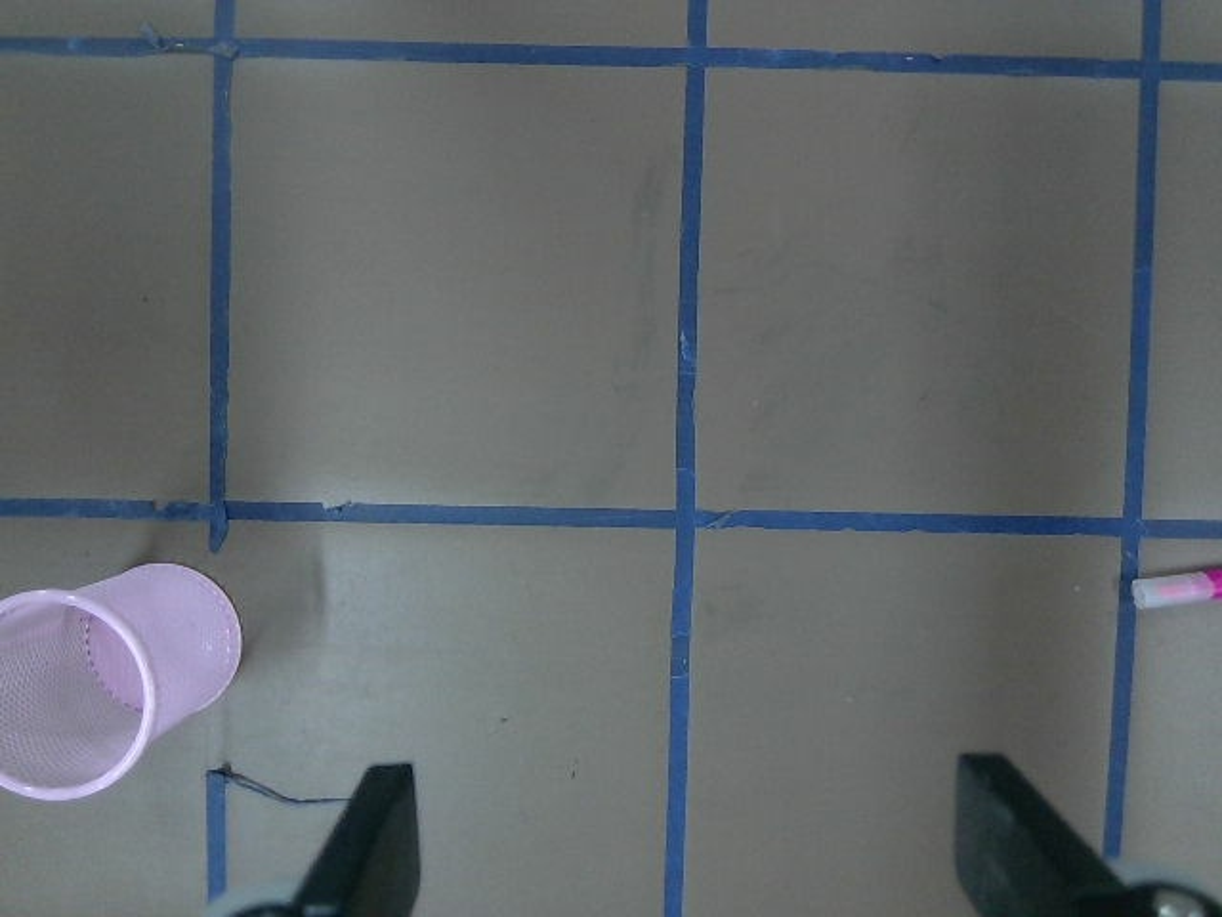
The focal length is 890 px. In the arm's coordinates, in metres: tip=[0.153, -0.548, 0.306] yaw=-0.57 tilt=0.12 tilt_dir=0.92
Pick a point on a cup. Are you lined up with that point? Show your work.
Cup: at (105, 673)
Going straight down, the gripper lands at: (635, 575)
Error right in the picture ≈ -0.278 m
Error up in the picture ≈ -0.044 m
Picture right, in the arm's axes = (cos(yaw), sin(yaw)) = (cos(-0.57), sin(-0.57)) = (0.842, -0.540)
Picture up, in the arm's axes = (-sin(yaw), cos(yaw)) = (0.540, 0.842)
Move = error right × picture right + error up × picture up = -0.278 × (0.842, -0.540) + (-0.044) × (0.540, 0.842) = (-0.258, 0.113) m
Target = tip + move = (0.153, -0.548) + (-0.258, 0.113) = (-0.105, -0.435) m
Distance to move = √((-0.258)² + 0.113²) = 0.282 m
Lined up (within 0.02 m)? 0.282 ≥ 0.02, so no
